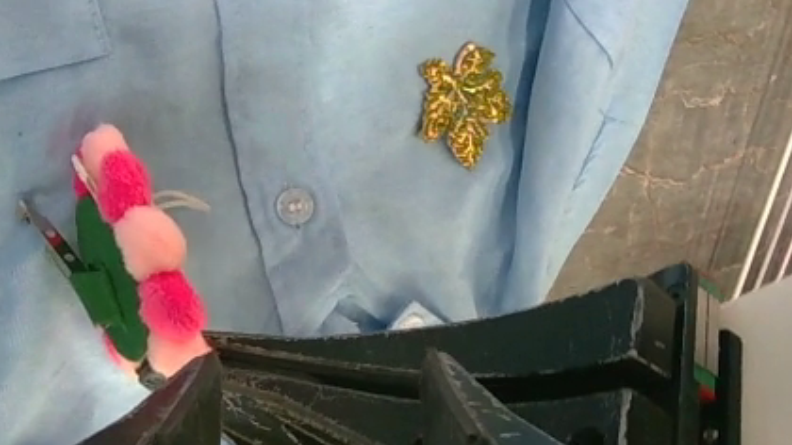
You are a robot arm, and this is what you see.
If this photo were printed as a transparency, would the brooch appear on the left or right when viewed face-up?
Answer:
left
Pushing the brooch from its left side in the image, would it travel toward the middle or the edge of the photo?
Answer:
the middle
